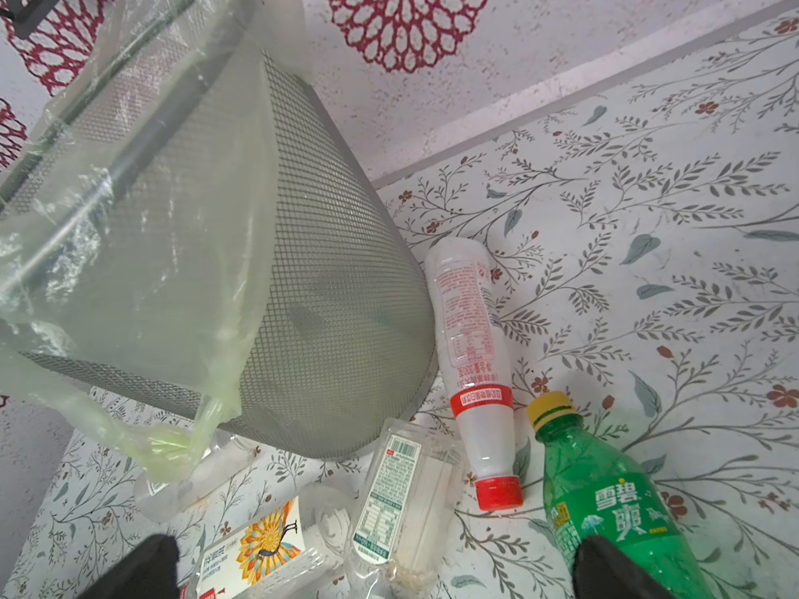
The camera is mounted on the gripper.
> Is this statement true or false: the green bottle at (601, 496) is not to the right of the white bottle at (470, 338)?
False
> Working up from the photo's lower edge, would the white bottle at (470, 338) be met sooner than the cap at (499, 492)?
No
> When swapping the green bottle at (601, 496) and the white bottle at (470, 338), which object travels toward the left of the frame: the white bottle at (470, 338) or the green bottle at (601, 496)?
The green bottle
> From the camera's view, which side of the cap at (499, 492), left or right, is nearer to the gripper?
Left
